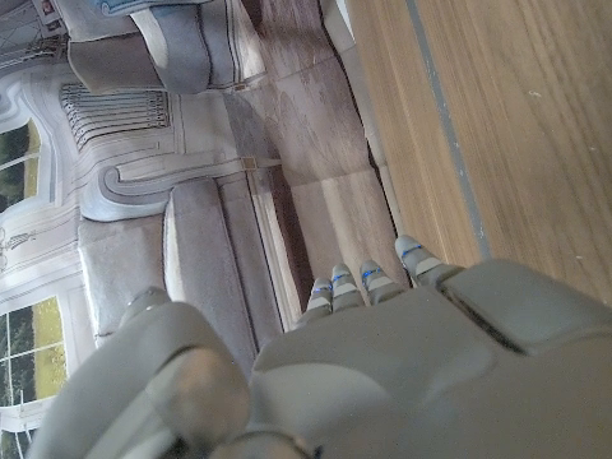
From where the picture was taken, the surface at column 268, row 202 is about 48 cm away.
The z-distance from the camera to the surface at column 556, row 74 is 14 cm.
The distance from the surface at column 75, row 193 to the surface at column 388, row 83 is 56 cm.
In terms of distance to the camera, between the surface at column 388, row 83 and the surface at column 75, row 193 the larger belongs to the surface at column 75, row 193.
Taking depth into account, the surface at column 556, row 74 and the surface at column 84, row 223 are 62 cm apart.
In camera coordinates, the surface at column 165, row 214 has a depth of 46 cm.
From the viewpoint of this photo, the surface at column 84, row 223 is 48 cm away.
